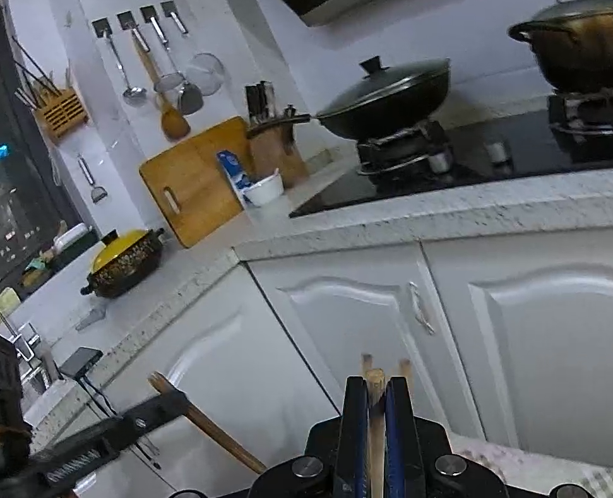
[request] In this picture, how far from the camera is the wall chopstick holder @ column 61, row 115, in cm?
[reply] Approx. 100.1cm.
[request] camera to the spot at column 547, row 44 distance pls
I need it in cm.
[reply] Approx. 46.1cm.
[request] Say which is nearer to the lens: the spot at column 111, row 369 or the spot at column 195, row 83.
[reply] The spot at column 111, row 369.
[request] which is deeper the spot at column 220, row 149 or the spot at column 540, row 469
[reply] The spot at column 220, row 149.
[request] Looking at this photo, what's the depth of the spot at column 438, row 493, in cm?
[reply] Approx. 6.9cm.
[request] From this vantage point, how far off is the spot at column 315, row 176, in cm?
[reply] Approx. 112.4cm.
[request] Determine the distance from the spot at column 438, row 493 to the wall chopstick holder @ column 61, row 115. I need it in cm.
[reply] Approx. 132.9cm.
